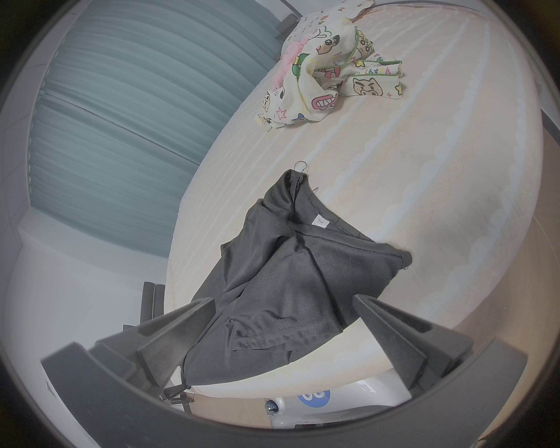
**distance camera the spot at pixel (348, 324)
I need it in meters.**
0.108 meters.

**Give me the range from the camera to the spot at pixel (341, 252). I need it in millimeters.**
129 millimeters.

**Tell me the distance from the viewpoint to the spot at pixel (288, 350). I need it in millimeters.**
126 millimeters.

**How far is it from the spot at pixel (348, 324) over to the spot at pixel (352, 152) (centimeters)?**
18.7 centimeters.

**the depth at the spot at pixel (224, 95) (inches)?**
43.0 inches.

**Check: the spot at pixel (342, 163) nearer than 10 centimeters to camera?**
Nope.

